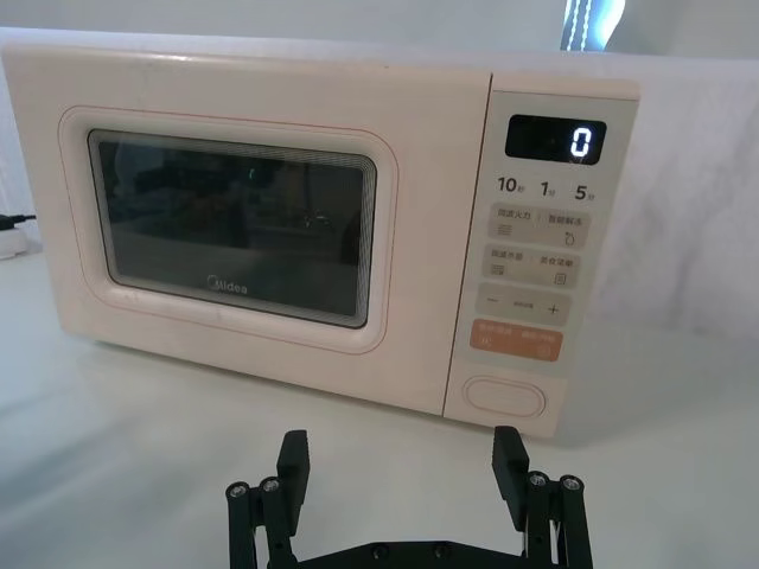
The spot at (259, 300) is 7.9 centimetres above the tabletop.
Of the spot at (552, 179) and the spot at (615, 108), the spot at (615, 108) is higher.
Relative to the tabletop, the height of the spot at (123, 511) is 0.0 centimetres.
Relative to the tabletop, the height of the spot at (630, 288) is 1.9 centimetres.
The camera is 23.7 centimetres above the tabletop.
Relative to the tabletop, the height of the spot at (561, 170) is 20.0 centimetres.
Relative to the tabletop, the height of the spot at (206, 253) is 11.0 centimetres.
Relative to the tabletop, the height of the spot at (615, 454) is 0.0 centimetres.
